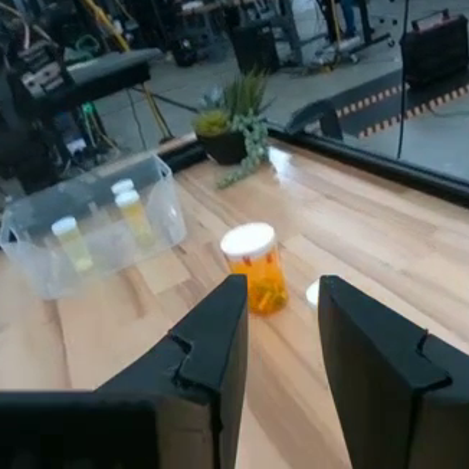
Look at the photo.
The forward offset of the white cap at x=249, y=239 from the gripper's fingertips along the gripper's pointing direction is 25 centimeters.
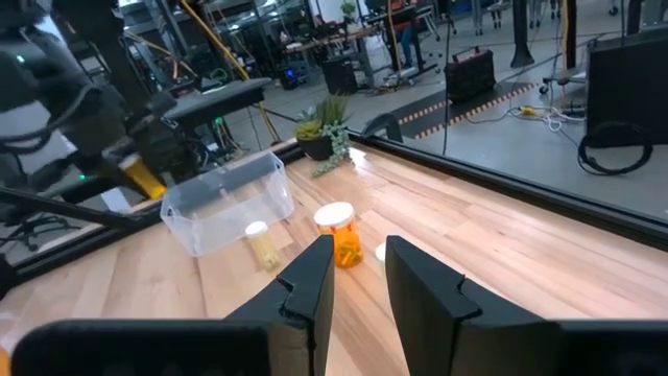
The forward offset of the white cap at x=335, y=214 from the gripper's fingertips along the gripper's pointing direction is 26 centimeters.
